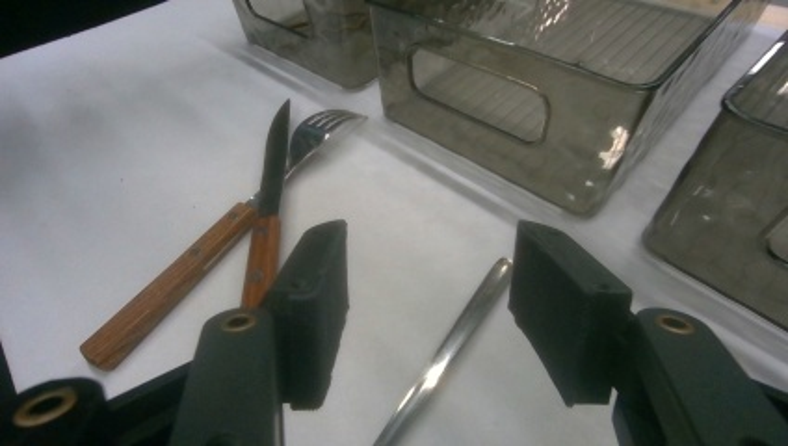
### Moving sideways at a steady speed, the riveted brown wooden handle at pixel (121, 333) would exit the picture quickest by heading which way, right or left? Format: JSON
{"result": "left"}

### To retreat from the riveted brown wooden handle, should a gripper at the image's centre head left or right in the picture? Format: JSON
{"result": "right"}

